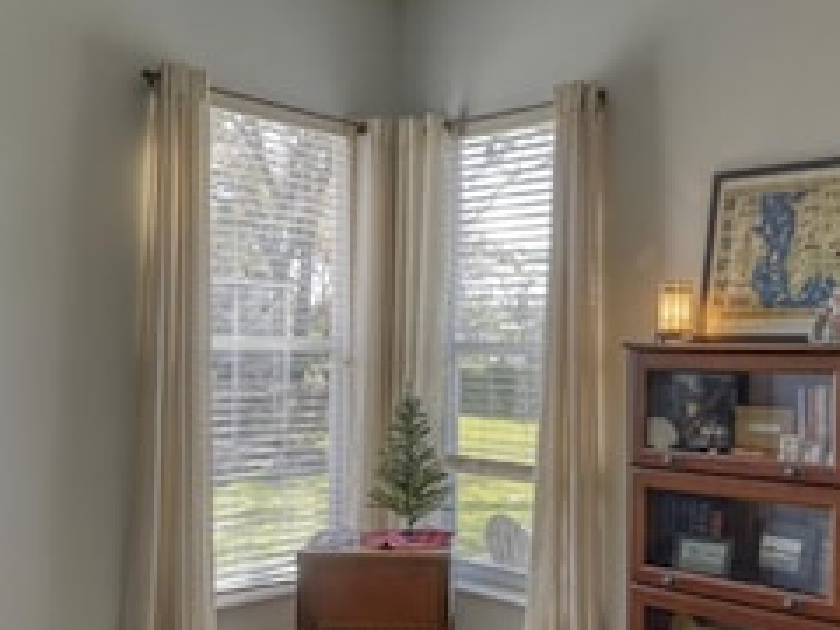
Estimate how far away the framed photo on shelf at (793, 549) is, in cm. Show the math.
Edges: (793, 505), (793, 592)
True size ≈ 23.9 cm
Size in the image = 592 - 505 = 87 px
Focal length ≈ 980 px
Depth = focal length * true size / size in the image = 980 * 23.9 / 87 = 269.2 cm
